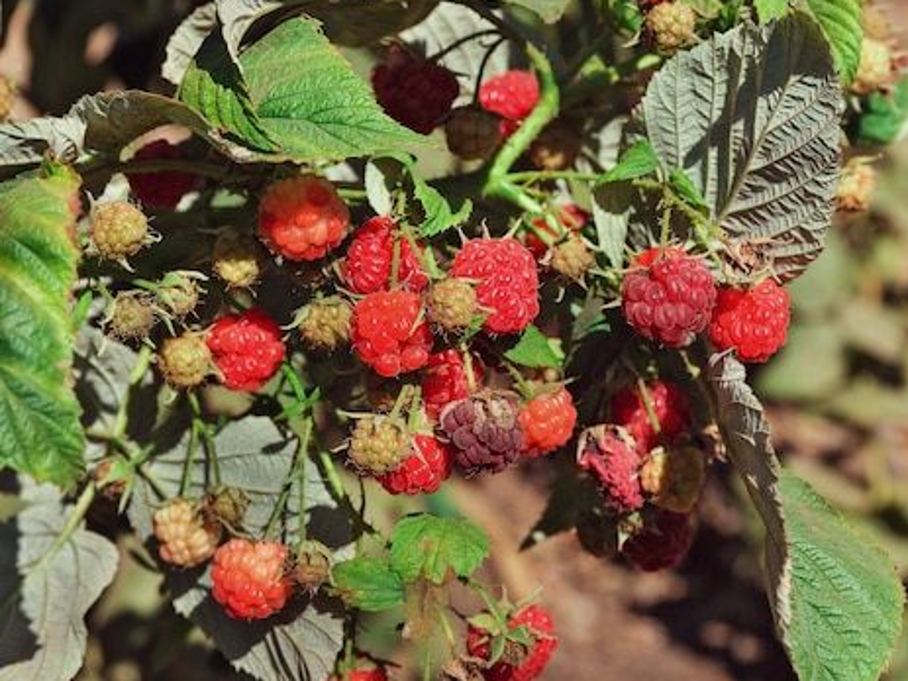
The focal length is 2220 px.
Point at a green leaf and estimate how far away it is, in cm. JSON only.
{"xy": [754, 134], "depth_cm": 50.7}
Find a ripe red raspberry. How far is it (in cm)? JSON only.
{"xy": [667, 297], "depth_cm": 47.5}
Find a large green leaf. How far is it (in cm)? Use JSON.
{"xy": [273, 511], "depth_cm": 52.6}
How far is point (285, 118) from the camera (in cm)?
47.1
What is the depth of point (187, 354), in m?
0.487
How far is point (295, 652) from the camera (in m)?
0.524
